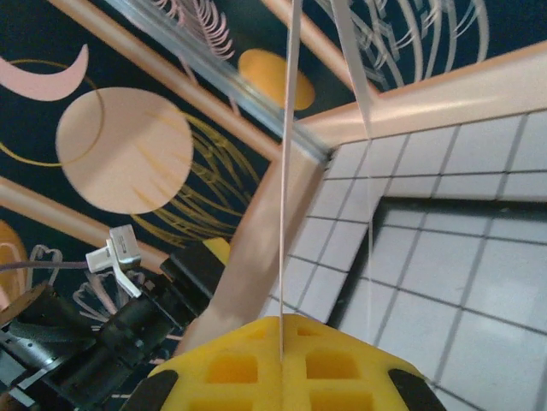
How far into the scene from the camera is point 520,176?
1.465 feet

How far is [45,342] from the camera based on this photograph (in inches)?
11.12

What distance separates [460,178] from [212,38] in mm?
521

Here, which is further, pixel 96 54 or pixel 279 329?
pixel 96 54

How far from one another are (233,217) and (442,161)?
17.63 inches

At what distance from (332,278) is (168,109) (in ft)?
1.563

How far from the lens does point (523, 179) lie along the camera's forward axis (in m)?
0.441

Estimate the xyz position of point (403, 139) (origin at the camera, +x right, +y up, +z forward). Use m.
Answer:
(0.257, 0.138, 0.662)

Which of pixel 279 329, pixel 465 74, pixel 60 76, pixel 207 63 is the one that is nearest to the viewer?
pixel 279 329

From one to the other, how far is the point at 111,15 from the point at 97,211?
1.224ft

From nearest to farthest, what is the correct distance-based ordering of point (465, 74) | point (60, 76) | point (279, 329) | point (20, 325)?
point (279, 329) → point (20, 325) → point (465, 74) → point (60, 76)

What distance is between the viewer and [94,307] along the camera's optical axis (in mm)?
640

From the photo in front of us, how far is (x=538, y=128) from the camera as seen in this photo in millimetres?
460

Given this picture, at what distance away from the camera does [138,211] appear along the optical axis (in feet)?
2.238

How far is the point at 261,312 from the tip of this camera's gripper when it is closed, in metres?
0.688

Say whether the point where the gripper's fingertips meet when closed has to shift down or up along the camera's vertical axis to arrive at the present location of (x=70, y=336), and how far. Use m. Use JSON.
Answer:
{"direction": "down", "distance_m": 0.078}

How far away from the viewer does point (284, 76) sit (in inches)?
26.65

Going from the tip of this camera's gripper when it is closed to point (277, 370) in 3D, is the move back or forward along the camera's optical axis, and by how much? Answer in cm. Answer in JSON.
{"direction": "back", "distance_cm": 3.0}

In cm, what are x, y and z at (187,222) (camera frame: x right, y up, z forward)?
(-18.6, -2.8, 73.3)

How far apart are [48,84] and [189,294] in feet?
1.682

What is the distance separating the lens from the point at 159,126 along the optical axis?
2.280ft

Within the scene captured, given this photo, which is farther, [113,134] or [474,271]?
[113,134]

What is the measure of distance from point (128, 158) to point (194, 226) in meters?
0.193

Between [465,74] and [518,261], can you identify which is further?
[465,74]

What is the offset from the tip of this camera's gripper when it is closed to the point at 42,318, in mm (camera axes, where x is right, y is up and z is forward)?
(-199, -59, 192)

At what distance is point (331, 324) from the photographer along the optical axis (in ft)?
1.891

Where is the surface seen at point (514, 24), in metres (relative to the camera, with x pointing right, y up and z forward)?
(0.277, 0.211, 0.384)
